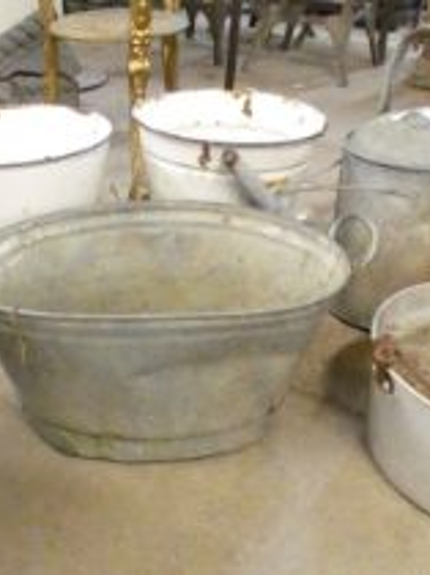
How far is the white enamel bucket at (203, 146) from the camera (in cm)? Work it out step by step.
Edges: (131, 115), (327, 125)
Actual size ≈ 37.1 cm
Apparent size = √((327 − 131)² + (125 − 115)²) = 196 px
Focal length ≈ 710 px
Depth = focal length × actual size ÷ apparent size = 710 × 37.1 ÷ 196 = 134.4 cm
